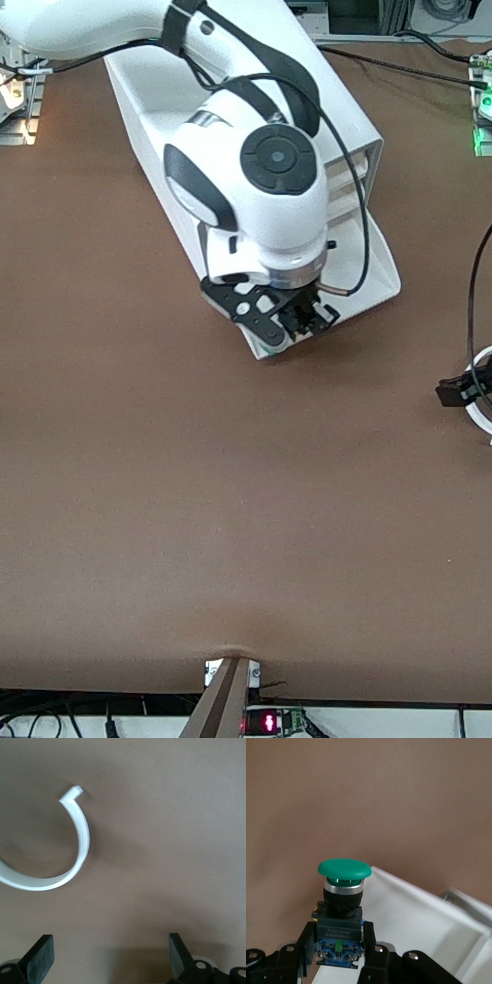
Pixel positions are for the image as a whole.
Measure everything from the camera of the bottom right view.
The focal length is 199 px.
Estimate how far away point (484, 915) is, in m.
0.332
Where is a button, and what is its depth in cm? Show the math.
Location: (343, 869)
Opposite edges: (318, 867), (370, 874)
Size in the image = √((370 − 318)² + (874 − 867)²) = 52 px
True size ≈ 3.9 cm
Distance from the camera = focal length × true size ÷ size in the image = 199 × 3.9 ÷ 52 = 14.9 cm
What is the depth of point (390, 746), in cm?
31.0
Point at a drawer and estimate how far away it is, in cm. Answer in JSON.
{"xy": [419, 912], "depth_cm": 30.8}
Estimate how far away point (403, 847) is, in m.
0.336
